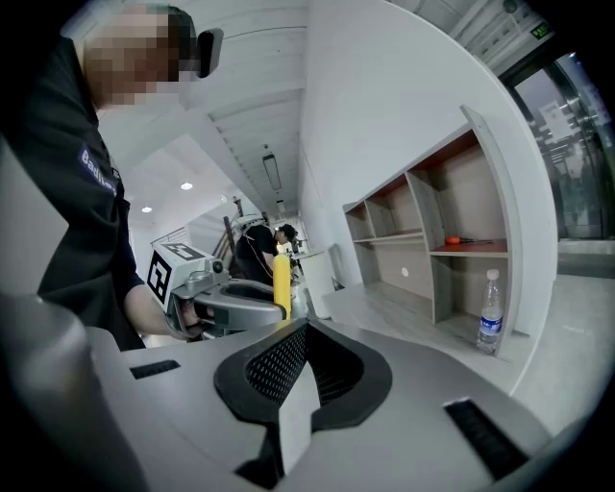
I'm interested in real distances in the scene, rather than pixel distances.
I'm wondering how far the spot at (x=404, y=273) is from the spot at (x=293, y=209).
371.8 cm or so.
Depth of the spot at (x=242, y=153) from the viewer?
It's 185.4 cm away.
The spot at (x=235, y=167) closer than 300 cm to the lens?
Yes.
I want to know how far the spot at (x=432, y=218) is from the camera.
That's 36.6 cm.
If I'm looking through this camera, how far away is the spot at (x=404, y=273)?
65.9 cm or so.
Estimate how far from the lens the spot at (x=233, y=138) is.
The spot at (x=233, y=138) sits about 152.6 cm away.
